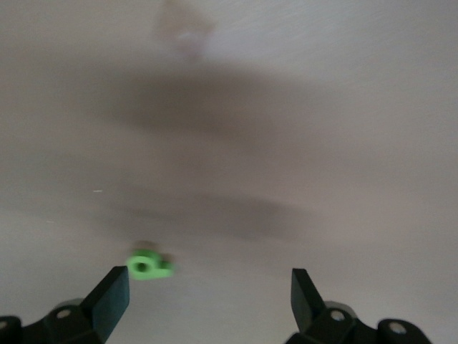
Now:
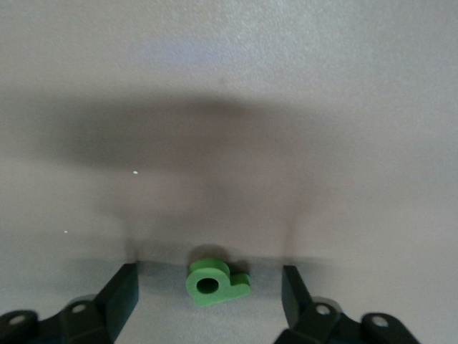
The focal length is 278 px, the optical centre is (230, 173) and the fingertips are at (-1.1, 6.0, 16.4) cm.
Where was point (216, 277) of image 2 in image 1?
[147, 262]
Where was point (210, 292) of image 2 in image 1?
[144, 271]
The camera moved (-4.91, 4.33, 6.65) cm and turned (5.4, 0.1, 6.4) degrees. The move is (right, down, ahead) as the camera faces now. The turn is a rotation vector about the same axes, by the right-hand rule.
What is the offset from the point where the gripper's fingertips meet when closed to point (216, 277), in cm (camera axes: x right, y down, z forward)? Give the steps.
In image 1: (147, 262)
Lens distortion: small
Corrected for the turn = (147, 262) rotated by (-5.4, -0.1, -6.4) degrees = (156, 301)
Shift in x = 156 - 216 = -60 px
Pixels from centre = 156 - 230 = -74 px
Depth = (focal length × move right - pixels from centre × move ahead) / shift = (278 × (-4.91) - (-74) × 6.65) / (-60) = (-1364.98 - (-492.1)) / (-60) = -872.88 / (-60) = 14.5 cm
Right of the camera = (x - centre x) × depth / focal length = (216 - 230) × 14.5 / 278 = -0.7 cm
Down from the camera = (y - centre y) × depth / focal length = (277 - 173) × 14.5 / 278 = 5.4 cm
From the fingertips = (right, down, depth) - fingertips = (-0.7, 5.4, 14.5) - (-1.1, 6.0, 16.4) = (0.4, -0.6, -1.9) cm
Between the fingers? yes
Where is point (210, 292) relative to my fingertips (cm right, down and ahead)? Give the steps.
In image 1: (144, 271)
Lens distortion: small
Corrected for the turn = (144, 271) rotated by (-5.4, -0.1, -6.4) degrees = (153, 311)
Shift in x = 153 - 210 = -57 px
Pixels from centre = 153 - 230 = -77 px
Depth = (focal length × move right - pixels from centre × move ahead) / shift = (278 × (-4.91) - (-77) × 6.65) / (-57) = (-1364.98 - (-512.05)) / (-57) = -852.93 / (-57) = 15.0 cm
Right of the camera = (x - centre x) × depth / focal length = (210 - 230) × 15.0 / 278 = -1.1 cm
Down from the camera = (y - centre y) × depth / focal length = (292 - 173) × 15.0 / 278 = 6.4 cm
From the fingertips = (right, down, depth) - fingertips = (-1.1, 6.4, 15.0) - (-1.1, 6.0, 16.4) = (0.0, 0.4, -1.4) cm
Between the fingers? yes
